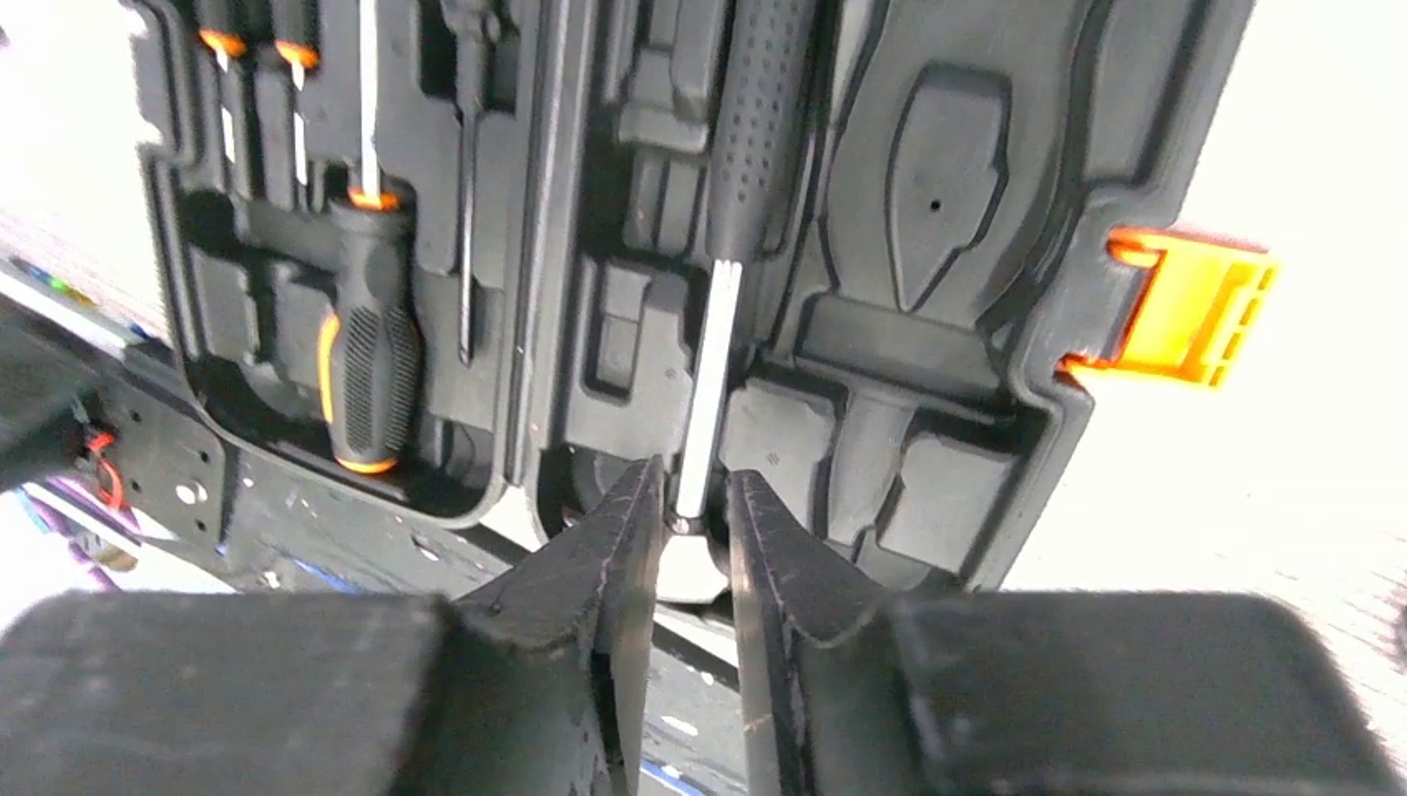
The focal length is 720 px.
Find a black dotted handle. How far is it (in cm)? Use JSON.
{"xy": [759, 111], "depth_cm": 18.1}
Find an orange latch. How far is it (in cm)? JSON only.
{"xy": [1208, 281], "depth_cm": 17.6}
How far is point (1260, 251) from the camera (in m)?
0.18
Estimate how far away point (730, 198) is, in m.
0.19
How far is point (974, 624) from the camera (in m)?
0.03
